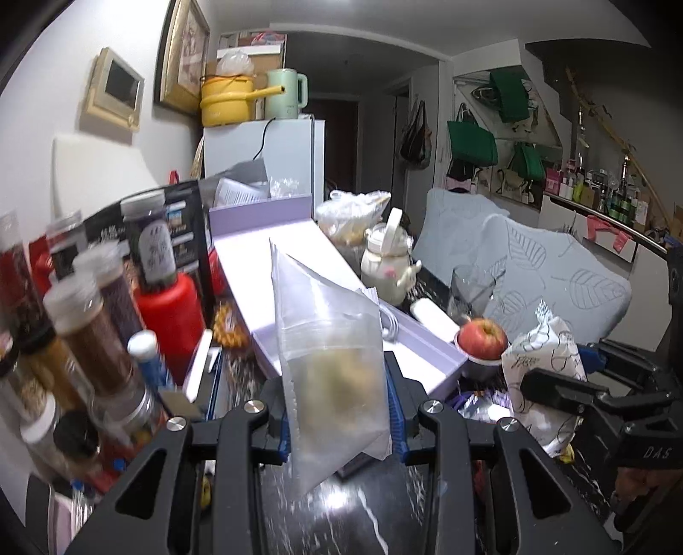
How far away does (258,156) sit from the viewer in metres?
0.933

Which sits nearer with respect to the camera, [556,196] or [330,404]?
[330,404]

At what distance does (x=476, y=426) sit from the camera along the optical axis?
0.071 m

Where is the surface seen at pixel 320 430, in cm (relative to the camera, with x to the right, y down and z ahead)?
(-0.6, 4.6, 7.6)

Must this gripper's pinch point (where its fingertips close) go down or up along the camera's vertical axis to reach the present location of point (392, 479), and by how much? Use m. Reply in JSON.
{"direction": "down", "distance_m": 0.176}

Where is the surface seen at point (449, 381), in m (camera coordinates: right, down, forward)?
(0.144, 0.123, 0.312)

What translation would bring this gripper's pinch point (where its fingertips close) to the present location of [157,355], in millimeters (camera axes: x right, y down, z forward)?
(-184, 32, 80)

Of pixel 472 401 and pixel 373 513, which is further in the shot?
pixel 472 401

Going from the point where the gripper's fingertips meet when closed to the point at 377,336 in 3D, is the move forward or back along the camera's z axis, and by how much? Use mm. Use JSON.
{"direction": "back", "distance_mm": 33}

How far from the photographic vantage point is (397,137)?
275.2cm

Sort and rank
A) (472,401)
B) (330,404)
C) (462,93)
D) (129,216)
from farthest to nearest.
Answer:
(462,93) → (472,401) → (129,216) → (330,404)

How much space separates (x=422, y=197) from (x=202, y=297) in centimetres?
221.6

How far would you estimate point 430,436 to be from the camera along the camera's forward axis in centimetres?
6.9

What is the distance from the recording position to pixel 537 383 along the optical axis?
100mm

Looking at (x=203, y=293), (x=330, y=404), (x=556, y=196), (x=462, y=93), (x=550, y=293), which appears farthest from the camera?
(x=462, y=93)

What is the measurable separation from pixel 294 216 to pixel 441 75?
1.994 meters

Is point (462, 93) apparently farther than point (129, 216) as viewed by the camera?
Yes

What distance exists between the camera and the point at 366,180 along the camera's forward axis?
363.4 cm

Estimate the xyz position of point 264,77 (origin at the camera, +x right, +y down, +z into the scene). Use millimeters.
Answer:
(-324, -908, 821)

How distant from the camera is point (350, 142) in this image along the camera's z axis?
351.8 centimetres

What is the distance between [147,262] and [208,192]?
0.433 m

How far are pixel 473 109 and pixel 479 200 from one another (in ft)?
4.976

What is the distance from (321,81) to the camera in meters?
2.530

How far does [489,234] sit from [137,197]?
2.388 ft

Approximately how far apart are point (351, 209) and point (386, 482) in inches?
20.40

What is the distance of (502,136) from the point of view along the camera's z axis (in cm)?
176.9

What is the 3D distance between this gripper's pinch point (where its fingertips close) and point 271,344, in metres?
0.280
